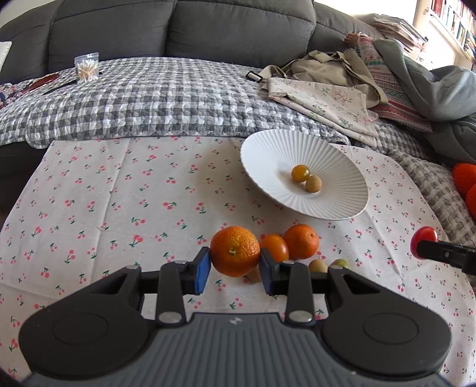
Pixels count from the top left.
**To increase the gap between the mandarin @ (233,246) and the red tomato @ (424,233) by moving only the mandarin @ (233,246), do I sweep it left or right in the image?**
left

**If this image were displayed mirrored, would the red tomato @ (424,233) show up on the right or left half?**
left

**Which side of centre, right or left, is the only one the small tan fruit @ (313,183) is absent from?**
left

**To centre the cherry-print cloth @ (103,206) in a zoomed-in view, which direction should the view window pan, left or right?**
left

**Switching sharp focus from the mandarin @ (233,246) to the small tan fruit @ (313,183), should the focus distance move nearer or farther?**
farther

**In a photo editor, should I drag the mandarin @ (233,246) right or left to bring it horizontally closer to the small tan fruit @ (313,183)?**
right

